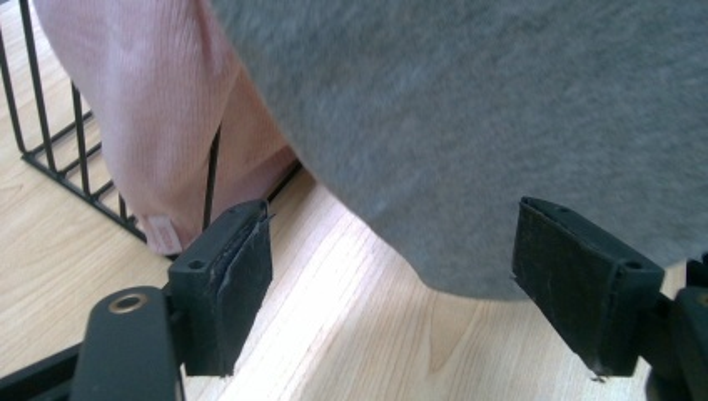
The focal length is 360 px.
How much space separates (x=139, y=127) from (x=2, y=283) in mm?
154

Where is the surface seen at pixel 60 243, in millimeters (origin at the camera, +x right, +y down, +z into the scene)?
(-178, 26, 218)

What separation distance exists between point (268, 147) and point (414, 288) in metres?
0.123

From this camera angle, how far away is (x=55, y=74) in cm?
29.0

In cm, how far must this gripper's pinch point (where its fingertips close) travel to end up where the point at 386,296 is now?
11.6

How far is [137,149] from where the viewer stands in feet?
0.472

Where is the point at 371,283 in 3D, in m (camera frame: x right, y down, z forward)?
(0.010, 0.050, 0.222)

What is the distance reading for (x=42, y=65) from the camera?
294 mm

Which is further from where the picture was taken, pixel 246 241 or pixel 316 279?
pixel 316 279

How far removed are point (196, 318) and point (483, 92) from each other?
106mm

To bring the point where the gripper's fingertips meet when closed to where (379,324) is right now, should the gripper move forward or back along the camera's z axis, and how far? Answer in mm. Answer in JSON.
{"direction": "forward", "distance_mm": 96}

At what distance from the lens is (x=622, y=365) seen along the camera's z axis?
7.0 cm

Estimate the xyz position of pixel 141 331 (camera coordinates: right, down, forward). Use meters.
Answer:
(-0.033, 0.020, 0.055)

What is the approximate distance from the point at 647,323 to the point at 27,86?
392 millimetres

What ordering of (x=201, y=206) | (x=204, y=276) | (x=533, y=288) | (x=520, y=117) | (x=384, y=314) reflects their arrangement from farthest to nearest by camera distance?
(x=384, y=314) → (x=201, y=206) → (x=520, y=117) → (x=533, y=288) → (x=204, y=276)

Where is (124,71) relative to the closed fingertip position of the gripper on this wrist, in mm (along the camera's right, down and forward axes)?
(-87, -51, 8)

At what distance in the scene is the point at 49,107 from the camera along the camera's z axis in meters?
0.271

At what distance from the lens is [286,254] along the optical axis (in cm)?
22.7

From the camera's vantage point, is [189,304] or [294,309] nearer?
[189,304]

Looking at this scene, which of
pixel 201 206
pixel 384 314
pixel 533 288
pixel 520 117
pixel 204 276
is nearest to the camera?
pixel 204 276

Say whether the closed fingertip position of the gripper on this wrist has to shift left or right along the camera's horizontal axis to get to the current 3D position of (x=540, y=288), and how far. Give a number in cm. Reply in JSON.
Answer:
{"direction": "right", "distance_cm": 3.7}

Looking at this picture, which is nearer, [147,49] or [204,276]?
[204,276]

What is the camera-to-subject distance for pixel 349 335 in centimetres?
20.5

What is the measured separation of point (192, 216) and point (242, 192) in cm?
3.9

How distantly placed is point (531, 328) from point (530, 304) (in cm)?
1.4

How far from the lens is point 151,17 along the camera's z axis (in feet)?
0.354

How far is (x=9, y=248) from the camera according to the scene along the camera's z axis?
21.4cm
